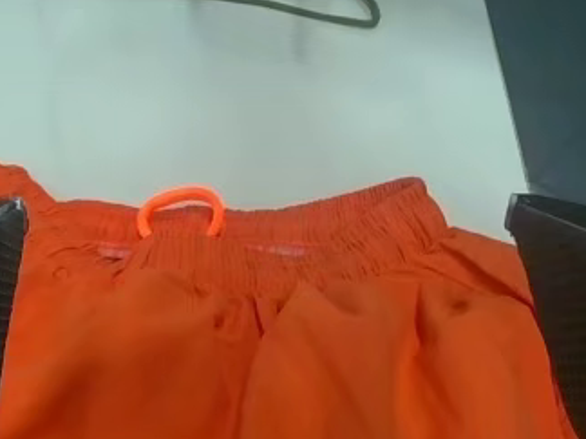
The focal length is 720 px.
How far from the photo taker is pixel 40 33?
1.520 feet

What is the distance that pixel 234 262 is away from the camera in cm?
29.1

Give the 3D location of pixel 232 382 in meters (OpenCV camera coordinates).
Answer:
(-0.020, 0.054, 0.241)

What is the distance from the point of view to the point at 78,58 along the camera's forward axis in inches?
17.30

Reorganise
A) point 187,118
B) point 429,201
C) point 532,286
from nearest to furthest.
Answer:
point 532,286, point 429,201, point 187,118

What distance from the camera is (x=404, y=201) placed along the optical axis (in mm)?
301

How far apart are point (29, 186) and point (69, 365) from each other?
11.5 centimetres

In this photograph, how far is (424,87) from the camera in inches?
15.81

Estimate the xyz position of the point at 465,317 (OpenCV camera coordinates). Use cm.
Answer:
(5.6, 3.2, 24.7)

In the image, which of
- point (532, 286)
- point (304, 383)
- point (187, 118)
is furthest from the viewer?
point (187, 118)

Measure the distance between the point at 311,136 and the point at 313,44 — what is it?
89 millimetres

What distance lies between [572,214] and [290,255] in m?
0.207

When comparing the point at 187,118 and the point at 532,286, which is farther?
the point at 187,118

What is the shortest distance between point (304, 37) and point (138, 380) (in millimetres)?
271

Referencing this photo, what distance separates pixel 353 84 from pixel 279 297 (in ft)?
0.571

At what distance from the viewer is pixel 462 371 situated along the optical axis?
23.0cm

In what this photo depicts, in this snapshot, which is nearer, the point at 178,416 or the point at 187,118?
the point at 178,416

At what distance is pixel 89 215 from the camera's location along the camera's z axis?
0.321m

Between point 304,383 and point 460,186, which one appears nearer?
point 304,383

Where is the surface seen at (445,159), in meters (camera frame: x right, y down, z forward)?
(0.074, -0.030, 0.361)

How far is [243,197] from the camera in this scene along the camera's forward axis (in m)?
0.345

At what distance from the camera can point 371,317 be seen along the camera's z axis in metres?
0.255

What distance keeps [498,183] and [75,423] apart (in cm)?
22.0
